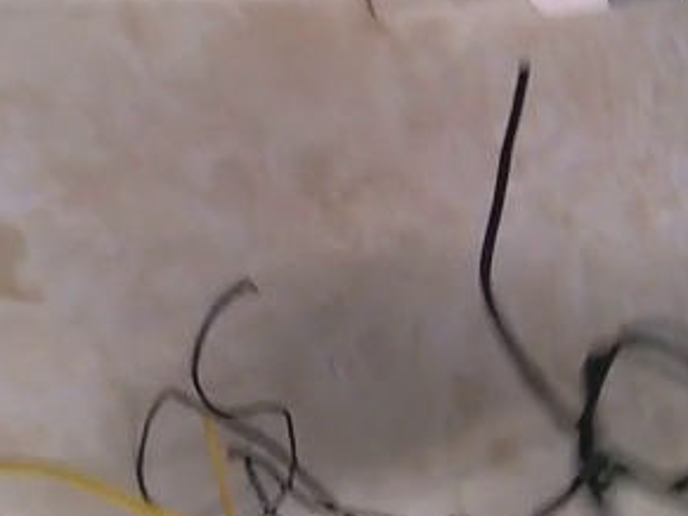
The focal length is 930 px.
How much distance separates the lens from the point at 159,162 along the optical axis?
323 mm

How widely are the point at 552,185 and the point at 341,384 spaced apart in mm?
191

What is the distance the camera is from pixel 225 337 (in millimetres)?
340

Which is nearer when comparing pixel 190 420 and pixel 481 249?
pixel 190 420

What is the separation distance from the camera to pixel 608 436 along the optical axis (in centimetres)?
53.0

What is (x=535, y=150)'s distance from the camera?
498mm

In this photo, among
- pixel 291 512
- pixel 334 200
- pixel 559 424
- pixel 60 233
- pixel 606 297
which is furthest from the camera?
pixel 606 297

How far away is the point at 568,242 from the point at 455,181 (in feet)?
0.33

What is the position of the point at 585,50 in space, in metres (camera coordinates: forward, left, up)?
(0.544, -0.140, 0.121)

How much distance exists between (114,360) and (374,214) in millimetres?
141

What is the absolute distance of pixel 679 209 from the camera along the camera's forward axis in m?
0.62

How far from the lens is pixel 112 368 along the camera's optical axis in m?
0.30

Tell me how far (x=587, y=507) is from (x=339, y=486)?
0.19 metres

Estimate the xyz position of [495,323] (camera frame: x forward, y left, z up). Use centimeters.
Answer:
(46.1, -7.3, -3.1)

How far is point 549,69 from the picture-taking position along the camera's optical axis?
51.4cm

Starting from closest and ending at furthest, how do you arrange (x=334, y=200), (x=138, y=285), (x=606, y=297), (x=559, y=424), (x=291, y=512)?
(x=138, y=285) → (x=291, y=512) → (x=334, y=200) → (x=559, y=424) → (x=606, y=297)

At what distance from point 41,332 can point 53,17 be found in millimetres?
102

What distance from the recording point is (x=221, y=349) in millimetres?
338

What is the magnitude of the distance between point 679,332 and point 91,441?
1.384 feet

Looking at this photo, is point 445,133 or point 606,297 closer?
point 445,133

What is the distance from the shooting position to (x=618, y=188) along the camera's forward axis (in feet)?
1.84

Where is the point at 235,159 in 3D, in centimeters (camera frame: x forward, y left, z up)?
(34.8, 4.1, 3.7)

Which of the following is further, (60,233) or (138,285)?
(138,285)
